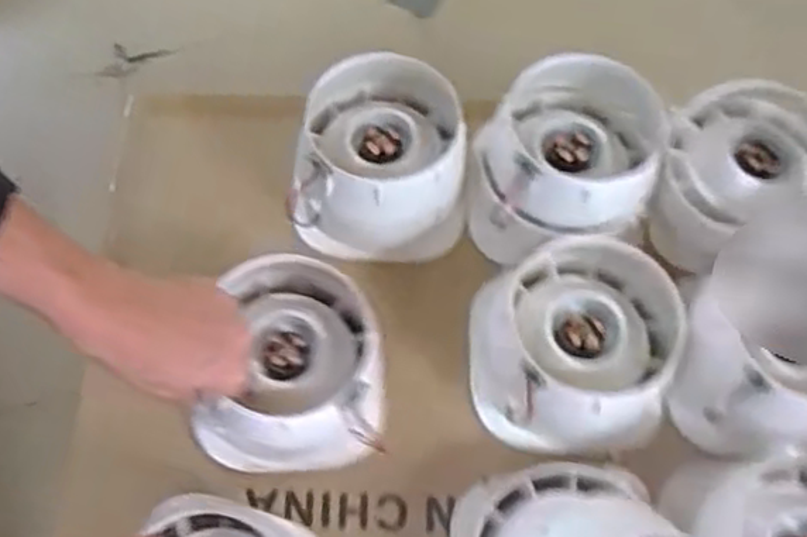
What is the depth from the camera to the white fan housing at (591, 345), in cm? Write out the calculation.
Edge pixels: (578, 236), (578, 455)
Physical span parallel to the image plane ~ 15.5 cm
Apparent span = 455 - 236 = 219 px
Focal length ~ 940 px
Distance = focal length * physical span / apparent span = 940 * 15.5 / 219 = 66.5 cm
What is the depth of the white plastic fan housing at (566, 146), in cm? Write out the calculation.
Edge pixels: (568, 52), (568, 234)
Physical span parallel to the image plane ~ 13.7 cm
Apparent span = 234 - 52 = 182 px
Distance = focal length * physical span / apparent span = 940 * 13.7 / 182 = 70.8 cm
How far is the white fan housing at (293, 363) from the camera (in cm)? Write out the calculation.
Edge pixels: (286, 253), (286, 472)
Physical span parallel to the image plane ~ 15.1 cm
Apparent span = 472 - 253 = 219 px
Distance = focal length * physical span / apparent span = 940 * 15.1 / 219 = 64.8 cm
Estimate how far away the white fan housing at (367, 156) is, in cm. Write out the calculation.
Edge pixels: (377, 51), (377, 260)
Physical span parallel to the image plane ~ 16.2 cm
Apparent span = 260 - 51 = 209 px
Distance = focal length * physical span / apparent span = 940 * 16.2 / 209 = 72.9 cm
